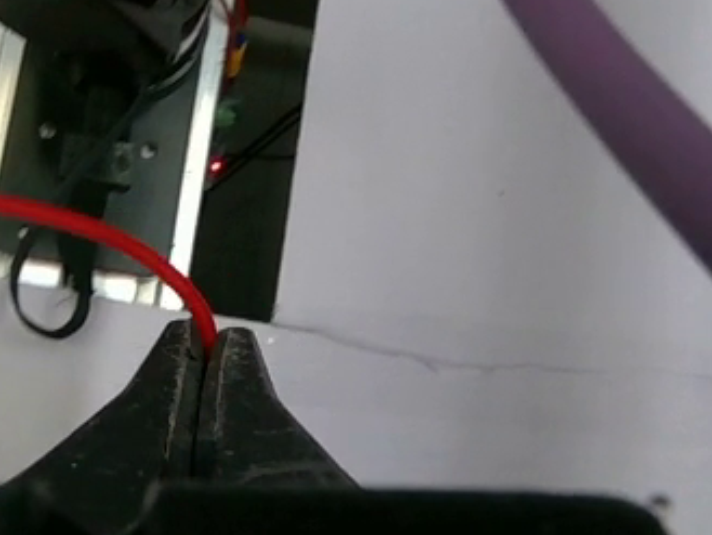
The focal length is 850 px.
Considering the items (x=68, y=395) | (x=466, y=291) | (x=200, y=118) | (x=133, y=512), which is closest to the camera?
(x=133, y=512)

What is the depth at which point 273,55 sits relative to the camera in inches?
14.15

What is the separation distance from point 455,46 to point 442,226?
0.082 m

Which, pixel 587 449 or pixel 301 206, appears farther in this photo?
pixel 587 449

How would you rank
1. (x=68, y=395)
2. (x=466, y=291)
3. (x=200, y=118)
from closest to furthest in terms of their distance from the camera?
(x=68, y=395) < (x=200, y=118) < (x=466, y=291)

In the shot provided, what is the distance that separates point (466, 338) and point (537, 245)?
54 mm

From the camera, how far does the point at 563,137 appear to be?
398 millimetres

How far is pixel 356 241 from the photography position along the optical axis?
1.185 feet

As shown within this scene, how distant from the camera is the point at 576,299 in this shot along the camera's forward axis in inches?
15.40

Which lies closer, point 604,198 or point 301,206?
point 301,206

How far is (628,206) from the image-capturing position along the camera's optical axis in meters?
0.405

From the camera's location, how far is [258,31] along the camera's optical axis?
0.359m

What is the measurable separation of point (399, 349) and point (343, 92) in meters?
0.112

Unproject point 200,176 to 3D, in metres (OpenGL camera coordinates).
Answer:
(-0.063, 0.037, -0.339)

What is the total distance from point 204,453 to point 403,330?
10.87 inches

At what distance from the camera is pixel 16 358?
1.009ft

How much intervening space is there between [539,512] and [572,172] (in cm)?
37.6

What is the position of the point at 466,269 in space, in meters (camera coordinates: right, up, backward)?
(0.047, -0.001, -0.376)

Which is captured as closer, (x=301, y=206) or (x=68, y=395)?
(x=68, y=395)

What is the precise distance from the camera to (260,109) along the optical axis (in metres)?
0.355

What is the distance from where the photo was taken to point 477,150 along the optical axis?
0.384 meters

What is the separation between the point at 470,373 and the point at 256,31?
0.172m

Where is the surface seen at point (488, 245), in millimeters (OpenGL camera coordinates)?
(56, 10, -380)
